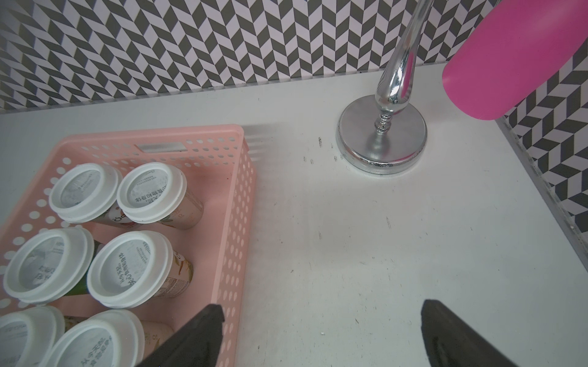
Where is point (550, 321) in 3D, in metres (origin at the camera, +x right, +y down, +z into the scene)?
(0.278, 0.140, 0.234)

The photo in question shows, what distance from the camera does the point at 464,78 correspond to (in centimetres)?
20.9

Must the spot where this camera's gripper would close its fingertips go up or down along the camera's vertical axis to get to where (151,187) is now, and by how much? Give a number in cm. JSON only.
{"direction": "up", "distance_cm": 5.6}

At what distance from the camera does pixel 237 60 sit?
40.8 cm

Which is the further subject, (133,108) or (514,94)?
(133,108)

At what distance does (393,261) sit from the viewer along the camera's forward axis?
27.0cm

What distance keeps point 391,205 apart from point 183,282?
0.293 metres

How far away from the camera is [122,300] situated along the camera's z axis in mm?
192

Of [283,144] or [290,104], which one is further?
[290,104]

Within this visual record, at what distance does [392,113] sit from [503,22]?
0.424ft

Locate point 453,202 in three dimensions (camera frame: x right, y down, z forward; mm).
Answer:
(213, 14, 303)

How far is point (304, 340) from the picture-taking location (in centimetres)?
23.5

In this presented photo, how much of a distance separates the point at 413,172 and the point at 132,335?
386 millimetres

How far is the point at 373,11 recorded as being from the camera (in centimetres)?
35.8

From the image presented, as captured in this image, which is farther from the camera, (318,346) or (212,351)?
(318,346)

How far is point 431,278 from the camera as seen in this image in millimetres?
259

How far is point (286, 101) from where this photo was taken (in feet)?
1.320

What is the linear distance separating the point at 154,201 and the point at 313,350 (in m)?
0.237

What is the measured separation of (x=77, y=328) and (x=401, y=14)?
576mm

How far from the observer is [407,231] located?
28.6cm

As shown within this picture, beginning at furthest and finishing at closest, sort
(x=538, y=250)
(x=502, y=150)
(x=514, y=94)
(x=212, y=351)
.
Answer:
(x=502, y=150) > (x=538, y=250) > (x=514, y=94) > (x=212, y=351)

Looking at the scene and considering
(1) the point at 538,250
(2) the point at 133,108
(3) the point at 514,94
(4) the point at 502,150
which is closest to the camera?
(3) the point at 514,94

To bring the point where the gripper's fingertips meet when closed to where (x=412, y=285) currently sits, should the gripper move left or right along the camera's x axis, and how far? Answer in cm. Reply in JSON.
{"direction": "right", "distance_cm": 12.9}

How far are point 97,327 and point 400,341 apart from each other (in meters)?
0.299

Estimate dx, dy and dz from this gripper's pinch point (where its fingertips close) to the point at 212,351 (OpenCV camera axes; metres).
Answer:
(-0.041, 0.012, -0.010)

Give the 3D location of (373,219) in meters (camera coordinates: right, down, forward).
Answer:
(0.094, 0.037, 0.296)

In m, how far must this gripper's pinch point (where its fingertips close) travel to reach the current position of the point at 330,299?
0.176
